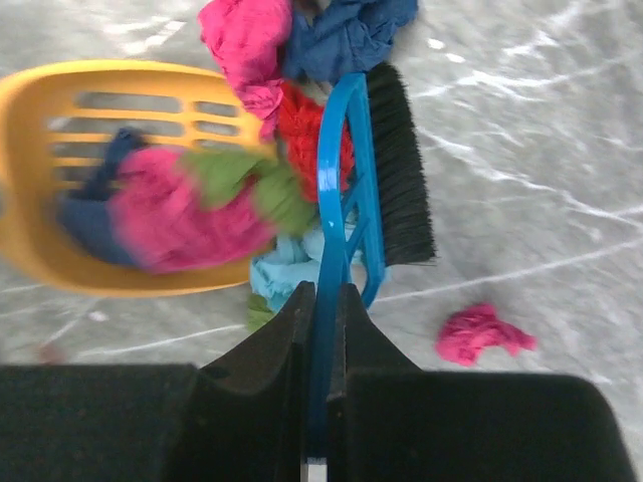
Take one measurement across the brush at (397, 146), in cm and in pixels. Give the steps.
True span ≈ 9.5 cm
Edges: (388, 63), (412, 264)
Apparent span = √((412 - 388)² + (264 - 63)²) = 202 px
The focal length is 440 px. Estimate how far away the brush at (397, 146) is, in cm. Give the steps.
Distance from the camera = focal length · true span / apparent span = 440 · 9.5 / 202 = 20.7 cm
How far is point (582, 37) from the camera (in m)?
0.189
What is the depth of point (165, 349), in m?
0.256
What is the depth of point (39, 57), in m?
0.187
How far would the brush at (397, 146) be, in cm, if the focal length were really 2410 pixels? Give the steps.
Distance from the camera = focal length · true span / apparent span = 2410 · 9.5 / 202 = 113.3 cm
